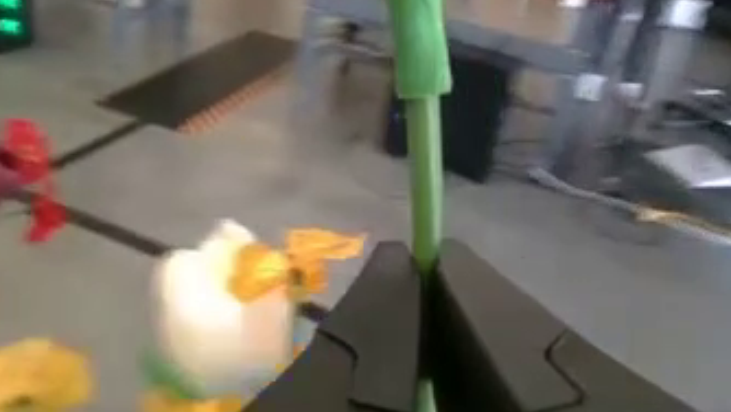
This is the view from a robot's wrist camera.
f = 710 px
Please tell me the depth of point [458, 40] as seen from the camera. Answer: The camera is 286.1 centimeters from point [458, 40].
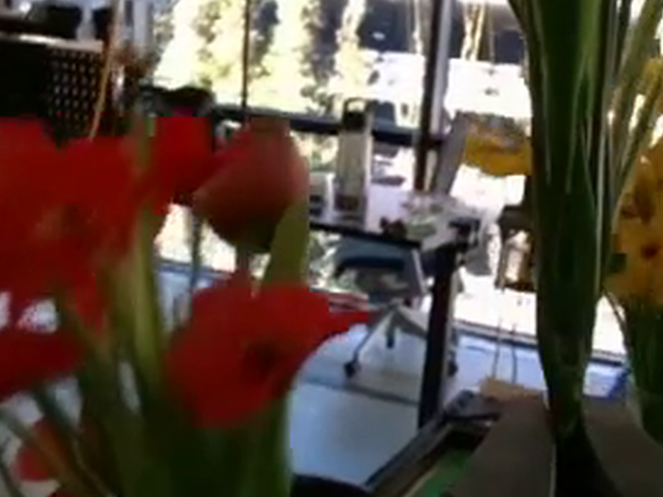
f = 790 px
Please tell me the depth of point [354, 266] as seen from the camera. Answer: The camera is 326.8 centimeters from point [354, 266].
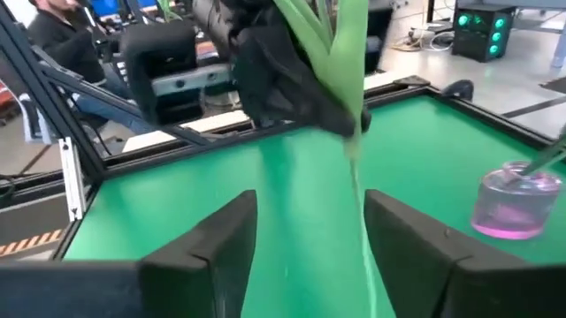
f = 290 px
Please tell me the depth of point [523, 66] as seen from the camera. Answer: The camera is 264.9 centimeters from point [523, 66].
